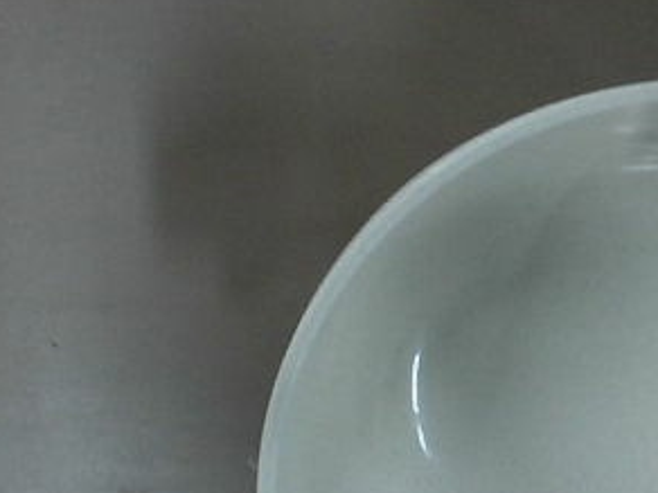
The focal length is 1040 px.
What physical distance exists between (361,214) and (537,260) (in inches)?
1.66

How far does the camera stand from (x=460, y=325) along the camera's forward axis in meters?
0.250

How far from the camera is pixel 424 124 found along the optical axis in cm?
23.6

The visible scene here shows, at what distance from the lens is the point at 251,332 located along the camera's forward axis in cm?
24.8

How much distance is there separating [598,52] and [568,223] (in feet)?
0.128

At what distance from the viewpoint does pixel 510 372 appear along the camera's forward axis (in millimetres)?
253

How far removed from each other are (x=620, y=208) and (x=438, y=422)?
0.066 m

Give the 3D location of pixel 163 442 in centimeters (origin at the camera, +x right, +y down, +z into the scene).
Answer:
(-4.0, 4.8, 25.4)

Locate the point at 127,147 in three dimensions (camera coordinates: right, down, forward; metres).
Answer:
(-0.046, -0.023, 0.236)

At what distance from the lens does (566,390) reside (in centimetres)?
25.6

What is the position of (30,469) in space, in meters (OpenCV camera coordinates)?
(-0.073, 0.055, 0.255)

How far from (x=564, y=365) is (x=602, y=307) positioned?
0.017m

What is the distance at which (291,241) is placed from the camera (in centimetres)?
24.2

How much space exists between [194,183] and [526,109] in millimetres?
77

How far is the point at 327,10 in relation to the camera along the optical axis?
0.752 feet

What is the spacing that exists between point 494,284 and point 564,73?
0.167 feet

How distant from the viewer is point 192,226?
9.49 inches

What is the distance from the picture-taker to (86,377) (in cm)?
24.9
